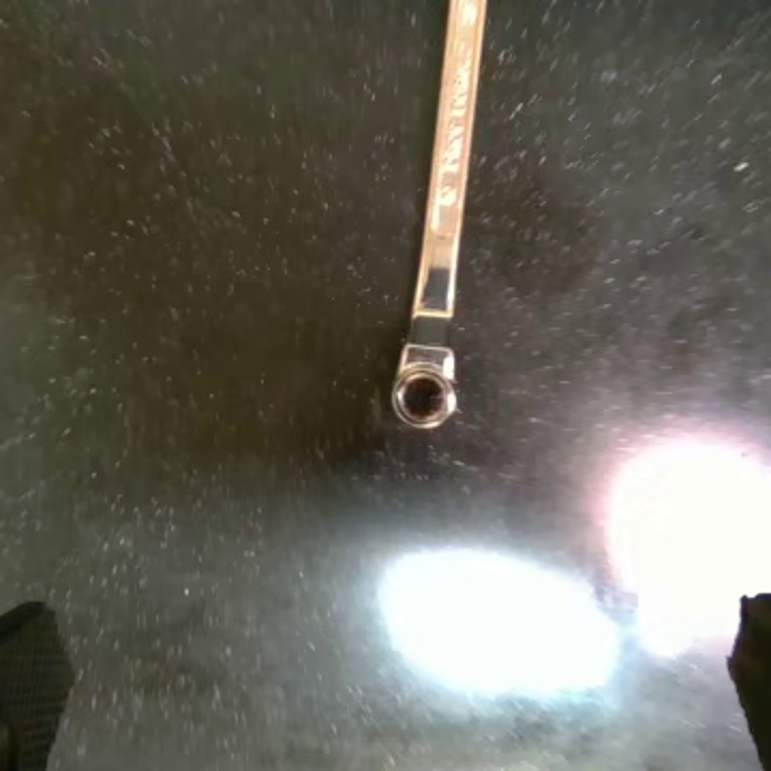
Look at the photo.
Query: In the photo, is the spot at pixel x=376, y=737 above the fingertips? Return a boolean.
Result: False
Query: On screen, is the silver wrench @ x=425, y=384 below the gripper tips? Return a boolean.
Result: False
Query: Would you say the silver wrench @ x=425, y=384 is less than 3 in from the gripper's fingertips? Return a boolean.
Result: False
